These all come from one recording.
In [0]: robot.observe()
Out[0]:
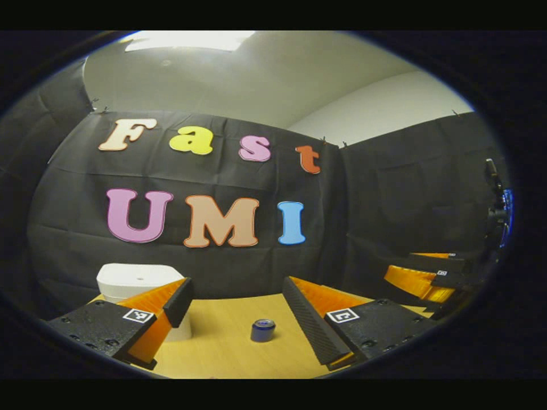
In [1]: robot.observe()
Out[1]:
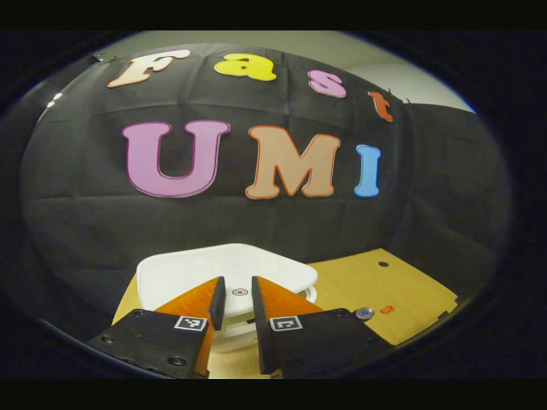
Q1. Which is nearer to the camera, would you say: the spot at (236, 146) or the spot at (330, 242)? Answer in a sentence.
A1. Comparing the spot at (236, 146) and the spot at (330, 242), the smaller distance from the camera belongs to the spot at (236, 146).

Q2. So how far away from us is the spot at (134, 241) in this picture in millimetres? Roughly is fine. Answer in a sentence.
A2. The estimated depth of the spot at (134, 241) from the camera is 429 millimeters.

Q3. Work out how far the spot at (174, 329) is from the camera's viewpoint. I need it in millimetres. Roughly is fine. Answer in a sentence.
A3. Seen from the camera, the spot at (174, 329) lies at a depth of 52 millimeters.

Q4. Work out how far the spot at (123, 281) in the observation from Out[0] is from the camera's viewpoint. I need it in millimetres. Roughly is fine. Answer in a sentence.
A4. In camera coordinates, the spot at (123, 281) in the observation from Out[0] has a depth of 240 millimeters.

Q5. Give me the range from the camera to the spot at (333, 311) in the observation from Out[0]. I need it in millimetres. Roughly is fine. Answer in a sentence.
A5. Looking through the camera, the spot at (333, 311) in the observation from Out[0] is about 82 millimeters away.

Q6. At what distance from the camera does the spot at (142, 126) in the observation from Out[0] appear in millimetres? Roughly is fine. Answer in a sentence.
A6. Along the camera's viewing axis, the spot at (142, 126) in the observation from Out[0] is 637 millimeters out.

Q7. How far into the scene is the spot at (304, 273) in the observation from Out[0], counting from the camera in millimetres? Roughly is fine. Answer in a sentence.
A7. From the look of it, the spot at (304, 273) in the observation from Out[0] is 930 millimeters from the camera.

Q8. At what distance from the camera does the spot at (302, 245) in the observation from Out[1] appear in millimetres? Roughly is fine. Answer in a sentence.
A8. From the lens, the spot at (302, 245) in the observation from Out[1] is about 701 millimeters away.

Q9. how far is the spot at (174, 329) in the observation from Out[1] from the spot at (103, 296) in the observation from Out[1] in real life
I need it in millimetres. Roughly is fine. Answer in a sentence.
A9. Measured in 3D, the distance from the spot at (103, 296) in the observation from Out[1] to the spot at (174, 329) in the observation from Out[1] is 786 millimeters.

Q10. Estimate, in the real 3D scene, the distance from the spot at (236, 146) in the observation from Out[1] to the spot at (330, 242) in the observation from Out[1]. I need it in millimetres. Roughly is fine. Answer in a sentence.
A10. The direct distance between the spot at (236, 146) in the observation from Out[1] and the spot at (330, 242) in the observation from Out[1] works out to 590 millimeters.

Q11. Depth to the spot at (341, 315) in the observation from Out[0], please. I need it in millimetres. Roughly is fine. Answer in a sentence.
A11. The spot at (341, 315) in the observation from Out[0] has a depth from the camera of 70 millimeters.

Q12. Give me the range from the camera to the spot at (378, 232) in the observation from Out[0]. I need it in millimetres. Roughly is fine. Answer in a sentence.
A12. The camera's distance to the spot at (378, 232) in the observation from Out[0] comes out to 832 millimeters.

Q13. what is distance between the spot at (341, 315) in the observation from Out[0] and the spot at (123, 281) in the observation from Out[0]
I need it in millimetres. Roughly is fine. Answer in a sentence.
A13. The real-world distance between the spot at (341, 315) in the observation from Out[0] and the spot at (123, 281) in the observation from Out[0] is approximately 394 millimeters.

